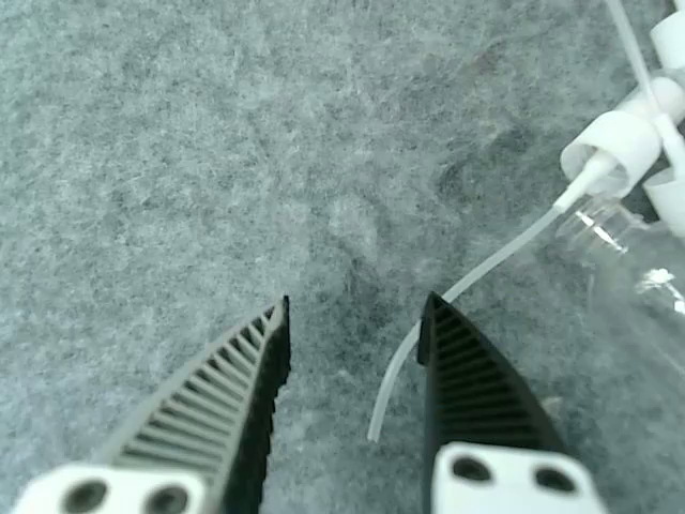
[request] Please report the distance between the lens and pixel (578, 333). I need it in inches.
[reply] approx. 5.6 in
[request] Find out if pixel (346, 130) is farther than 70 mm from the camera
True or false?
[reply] true
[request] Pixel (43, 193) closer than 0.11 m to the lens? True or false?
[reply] false
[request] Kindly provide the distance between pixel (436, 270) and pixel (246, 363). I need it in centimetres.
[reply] approx. 6.9 cm
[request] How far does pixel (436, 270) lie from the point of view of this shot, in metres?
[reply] approx. 0.147 m
